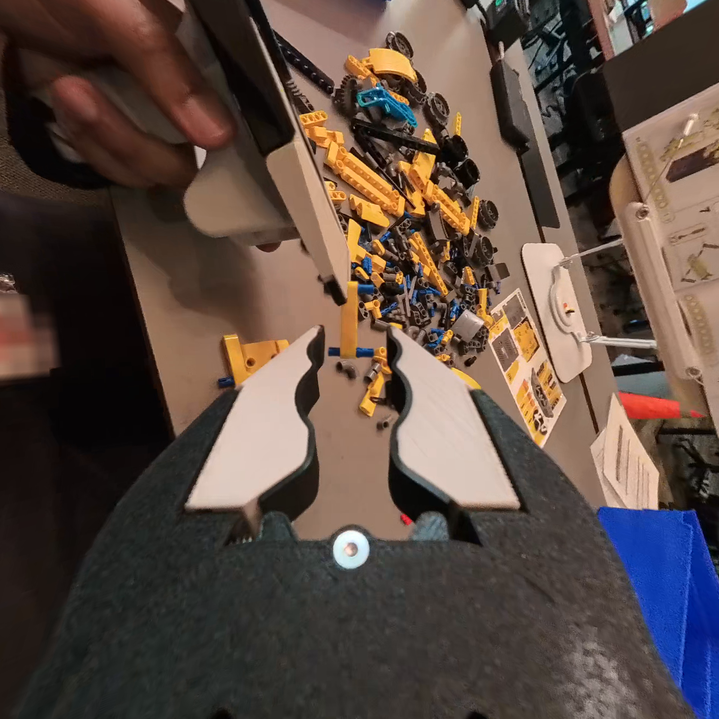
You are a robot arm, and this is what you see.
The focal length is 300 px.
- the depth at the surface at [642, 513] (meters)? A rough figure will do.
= 0.42
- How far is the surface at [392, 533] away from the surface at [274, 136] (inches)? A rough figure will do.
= 10
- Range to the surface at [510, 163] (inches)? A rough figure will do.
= 19
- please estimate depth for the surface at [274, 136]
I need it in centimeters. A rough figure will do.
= 11
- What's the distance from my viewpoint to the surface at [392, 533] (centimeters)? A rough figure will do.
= 24
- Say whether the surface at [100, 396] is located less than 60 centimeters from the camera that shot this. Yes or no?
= yes
